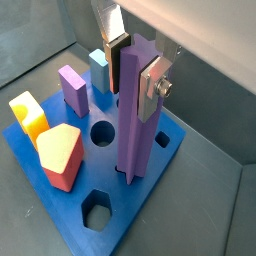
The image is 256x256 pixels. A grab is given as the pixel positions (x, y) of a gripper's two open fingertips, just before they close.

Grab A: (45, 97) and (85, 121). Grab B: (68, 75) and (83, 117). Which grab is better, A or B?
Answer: B

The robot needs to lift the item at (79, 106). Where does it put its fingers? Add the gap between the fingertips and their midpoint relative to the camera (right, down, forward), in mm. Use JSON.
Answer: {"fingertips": [[60, 110], [87, 82]], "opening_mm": 69, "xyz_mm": [-90, -44, 282]}

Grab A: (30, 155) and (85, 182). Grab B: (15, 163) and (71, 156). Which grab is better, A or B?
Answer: A

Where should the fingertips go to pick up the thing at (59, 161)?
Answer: [[37, 174], [89, 141]]

